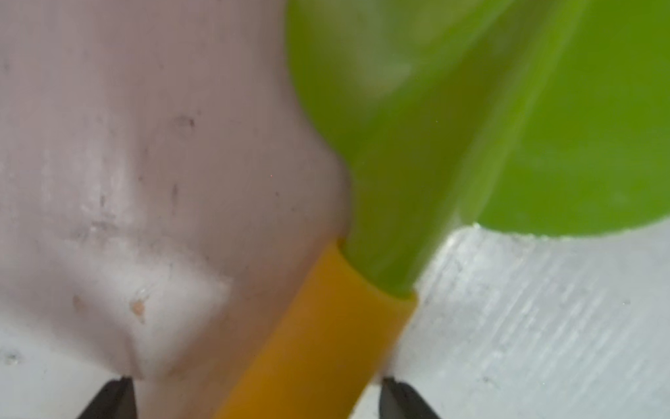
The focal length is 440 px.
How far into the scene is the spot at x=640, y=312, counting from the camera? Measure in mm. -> 104
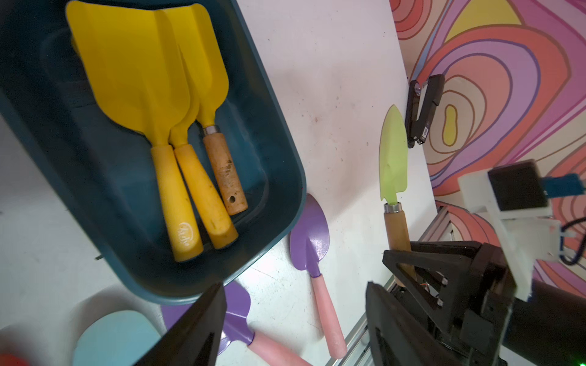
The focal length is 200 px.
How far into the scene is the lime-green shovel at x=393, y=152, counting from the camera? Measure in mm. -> 228
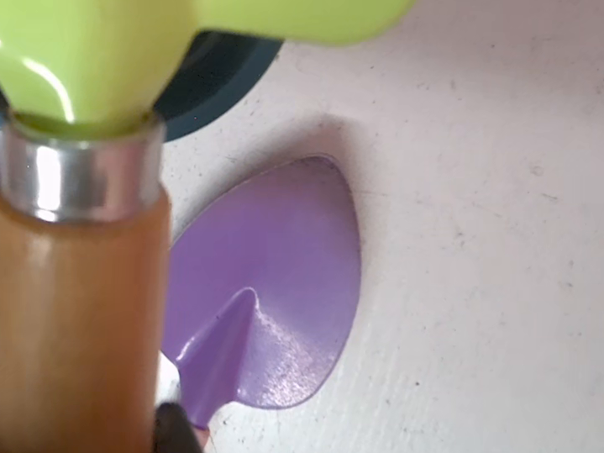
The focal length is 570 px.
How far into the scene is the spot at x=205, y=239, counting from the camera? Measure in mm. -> 229
